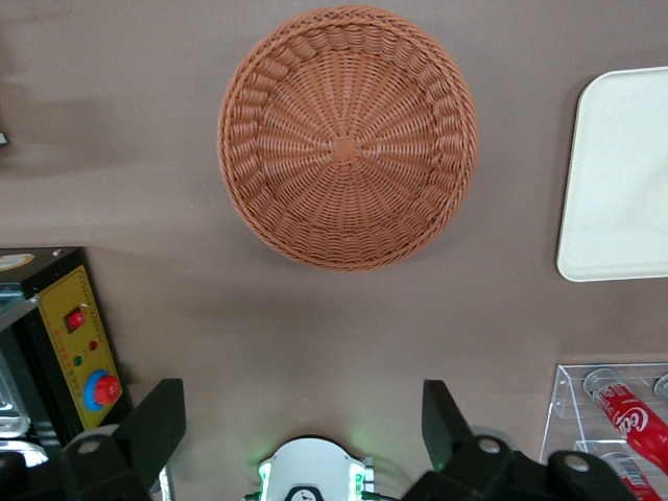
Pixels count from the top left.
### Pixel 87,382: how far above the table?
About 8.0cm

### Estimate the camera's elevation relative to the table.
About 52.2cm

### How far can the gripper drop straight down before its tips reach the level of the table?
About 39.2cm

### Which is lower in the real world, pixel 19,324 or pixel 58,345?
Pixel 58,345

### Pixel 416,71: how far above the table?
About 2.6cm

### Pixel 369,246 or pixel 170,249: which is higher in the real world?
Pixel 369,246

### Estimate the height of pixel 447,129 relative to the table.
About 3.3cm

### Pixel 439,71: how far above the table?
About 5.3cm

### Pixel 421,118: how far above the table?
About 1.5cm

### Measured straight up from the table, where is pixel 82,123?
About 0.0cm

